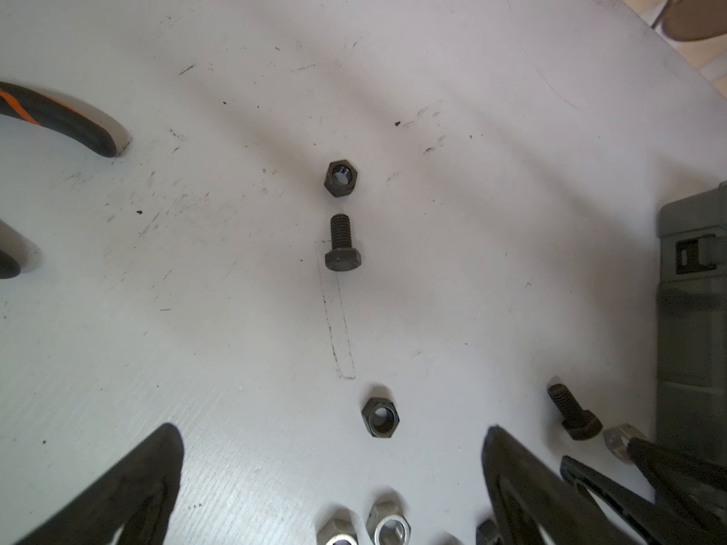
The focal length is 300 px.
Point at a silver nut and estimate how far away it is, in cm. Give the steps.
Location: (386, 523)
Opposite edges: (367, 523), (408, 523)
Span in pixels = 408 - 367 = 41 px
Actual span ≈ 2.5 cm
Distance = focal length × actual span / span in pixels = 300 × 2.5 / 41 = 18.3 cm
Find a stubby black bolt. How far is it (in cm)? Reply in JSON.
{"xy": [584, 426], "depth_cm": 21.7}
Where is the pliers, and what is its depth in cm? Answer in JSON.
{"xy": [8, 105], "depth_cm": 16.6}
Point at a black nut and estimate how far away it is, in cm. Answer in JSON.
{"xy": [380, 413], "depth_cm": 20.0}
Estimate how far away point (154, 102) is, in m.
0.200
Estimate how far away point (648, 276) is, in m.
0.271
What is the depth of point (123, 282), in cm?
18.2
